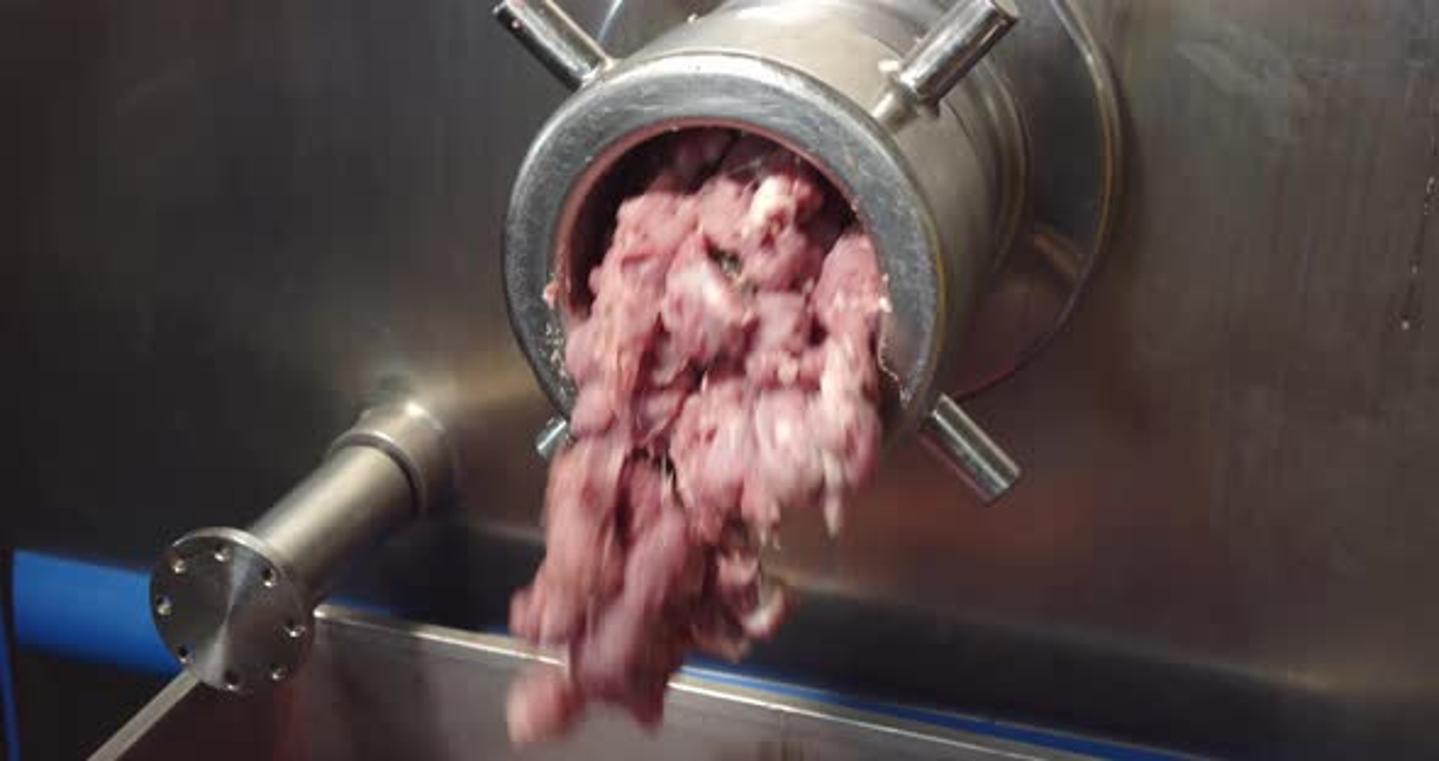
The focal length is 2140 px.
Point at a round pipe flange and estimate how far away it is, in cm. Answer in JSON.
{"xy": [230, 610], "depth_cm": 120.7}
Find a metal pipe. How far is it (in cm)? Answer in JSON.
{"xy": [293, 552], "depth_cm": 120.2}
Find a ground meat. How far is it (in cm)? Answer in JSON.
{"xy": [698, 423], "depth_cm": 98.4}
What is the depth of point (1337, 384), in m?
1.15
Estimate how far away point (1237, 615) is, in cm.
121.6
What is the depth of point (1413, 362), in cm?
113.9
